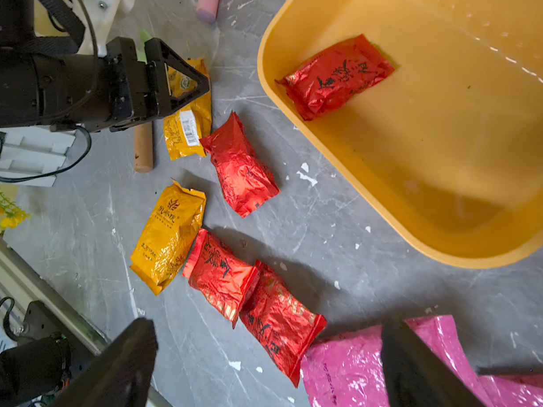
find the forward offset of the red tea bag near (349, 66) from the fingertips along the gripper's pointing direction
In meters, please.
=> About 0.207 meters.
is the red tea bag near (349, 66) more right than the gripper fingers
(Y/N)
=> Y.
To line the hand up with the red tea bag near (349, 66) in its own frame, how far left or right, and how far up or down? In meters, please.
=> Right 0.073 meters and up 0.043 meters.
